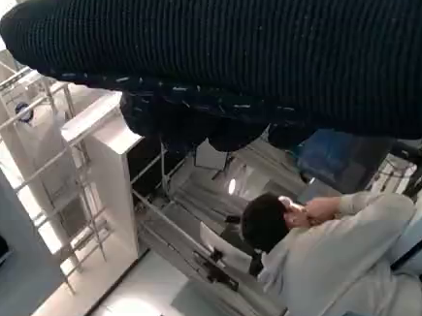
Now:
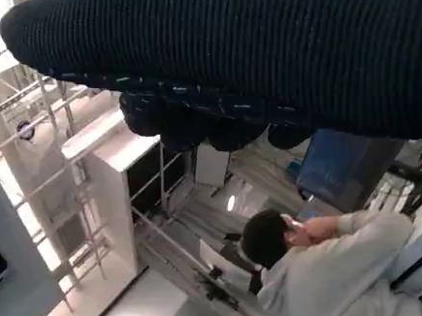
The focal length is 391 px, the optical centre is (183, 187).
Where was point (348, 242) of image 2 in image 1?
[349, 224]
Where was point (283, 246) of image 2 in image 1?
[284, 228]
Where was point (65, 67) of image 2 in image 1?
on the gripper
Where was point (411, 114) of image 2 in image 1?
on the gripper
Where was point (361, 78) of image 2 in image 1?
on the gripper
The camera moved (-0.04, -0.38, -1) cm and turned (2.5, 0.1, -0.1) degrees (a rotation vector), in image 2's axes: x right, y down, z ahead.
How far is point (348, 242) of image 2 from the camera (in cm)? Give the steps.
In image 1: (349, 224)
Lens distortion: small
With the camera's turn undone = (349, 224) rotated by (-2.5, -0.1, 0.1) degrees = (349, 242)
Shift in x = 349 − 348 = 1 px, too small to triangulate
Estimated depth ≈ 121.7 cm
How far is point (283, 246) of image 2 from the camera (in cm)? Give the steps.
In image 1: (284, 228)
Lens distortion: small
With the camera's turn undone = (284, 228) rotated by (-2.5, -0.1, 0.1) degrees = (284, 245)
Shift in x = 284 − 283 = 1 px, too small to triangulate
Estimated depth ≈ 137.8 cm
